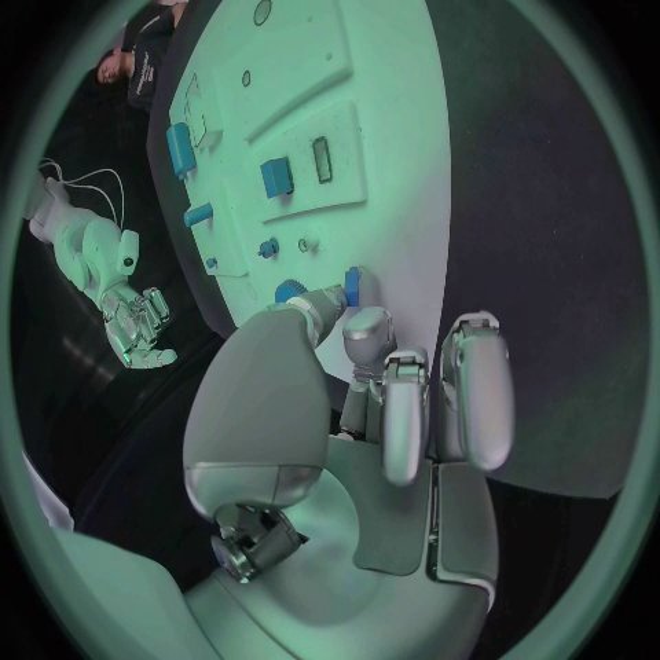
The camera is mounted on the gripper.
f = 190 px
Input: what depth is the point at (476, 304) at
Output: 11.3 centimeters
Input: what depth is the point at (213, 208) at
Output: 21.1 centimeters
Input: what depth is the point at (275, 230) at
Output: 18.2 centimeters
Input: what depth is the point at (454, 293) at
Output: 11.9 centimeters
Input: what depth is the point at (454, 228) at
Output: 9.9 centimeters
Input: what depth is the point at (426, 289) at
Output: 13.0 centimeters
